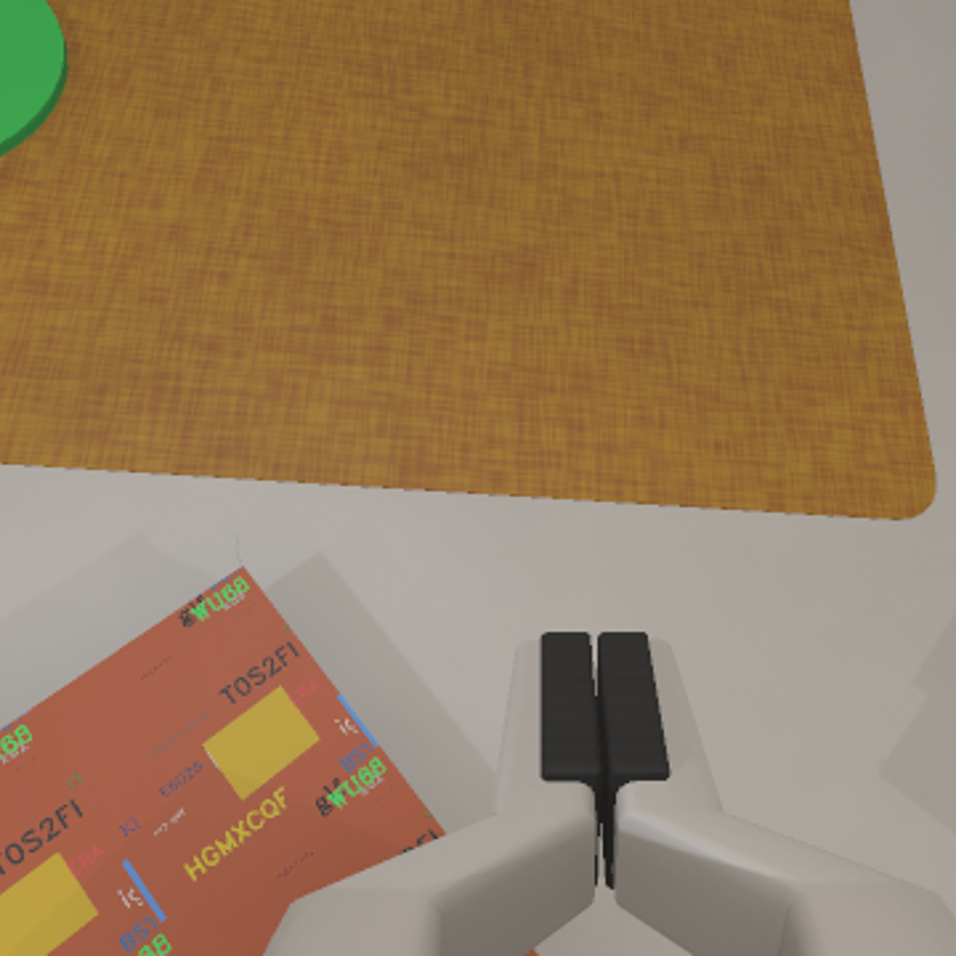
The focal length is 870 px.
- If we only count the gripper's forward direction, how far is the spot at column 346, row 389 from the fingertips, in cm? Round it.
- Approximately 14 centimetres
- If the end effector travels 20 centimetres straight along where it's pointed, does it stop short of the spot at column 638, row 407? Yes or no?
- No
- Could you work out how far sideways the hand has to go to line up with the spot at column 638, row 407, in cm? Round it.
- 2 centimetres right
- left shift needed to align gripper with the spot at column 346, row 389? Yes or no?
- Yes
